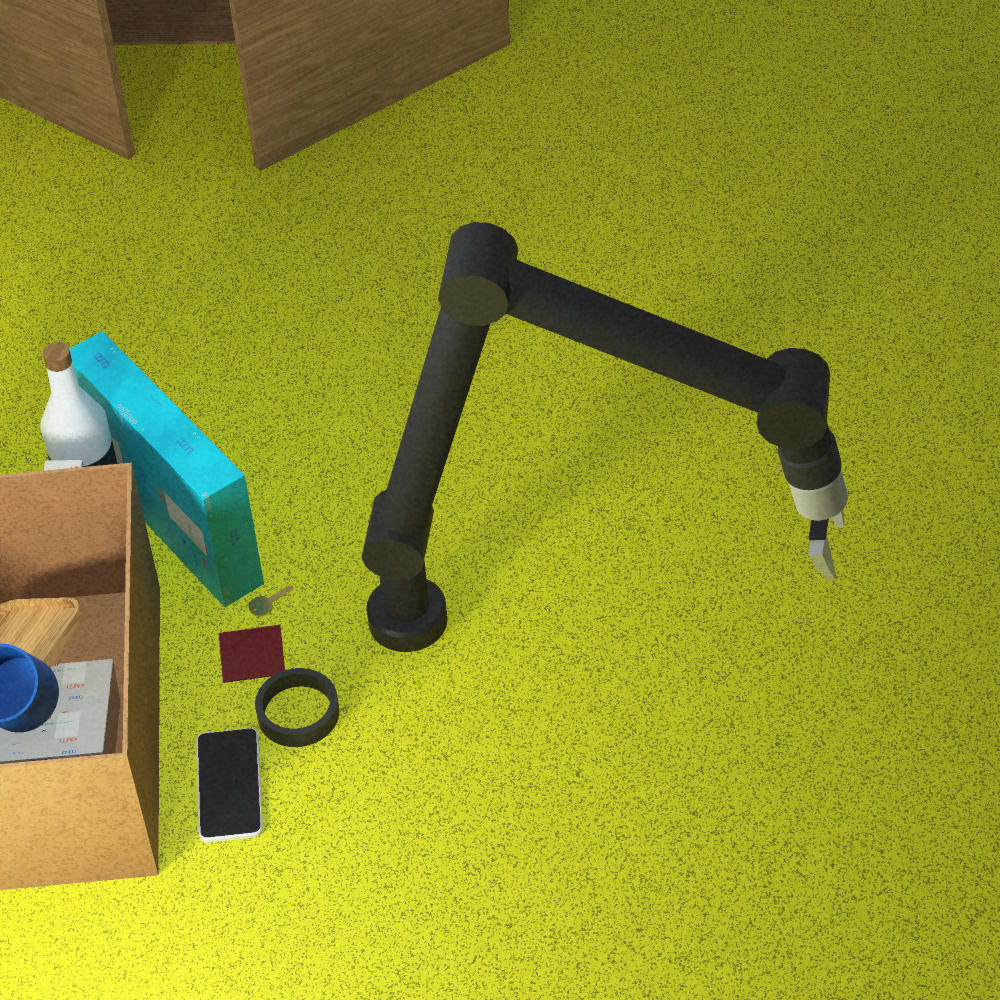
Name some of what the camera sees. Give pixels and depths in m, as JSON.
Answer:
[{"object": "phone", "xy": [229, 785], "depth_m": 2.856}, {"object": "box", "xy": [175, 472], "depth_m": 2.919}]

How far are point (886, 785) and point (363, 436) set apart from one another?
79.6 centimetres

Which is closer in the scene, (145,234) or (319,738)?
(319,738)

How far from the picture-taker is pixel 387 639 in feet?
9.72

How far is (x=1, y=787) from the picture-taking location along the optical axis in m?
2.65

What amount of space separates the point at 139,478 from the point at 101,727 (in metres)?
0.36

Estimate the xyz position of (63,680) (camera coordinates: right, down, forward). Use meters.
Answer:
(-0.483, 0.200, 2.884)

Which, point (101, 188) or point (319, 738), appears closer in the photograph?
point (319, 738)

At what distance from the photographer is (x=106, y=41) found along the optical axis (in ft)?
11.15

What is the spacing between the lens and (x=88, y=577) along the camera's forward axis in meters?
3.02

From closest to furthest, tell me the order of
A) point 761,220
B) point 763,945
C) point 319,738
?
point 763,945
point 319,738
point 761,220

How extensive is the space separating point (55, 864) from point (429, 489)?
562 millimetres

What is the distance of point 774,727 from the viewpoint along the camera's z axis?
2.88 metres

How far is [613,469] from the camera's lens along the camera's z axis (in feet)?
10.32

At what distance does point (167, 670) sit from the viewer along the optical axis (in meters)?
2.97

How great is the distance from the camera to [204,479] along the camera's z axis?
2.90 meters

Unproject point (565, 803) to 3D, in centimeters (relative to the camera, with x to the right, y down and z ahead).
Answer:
(7.1, 33.0, 283.0)

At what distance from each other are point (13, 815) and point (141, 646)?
0.803 feet
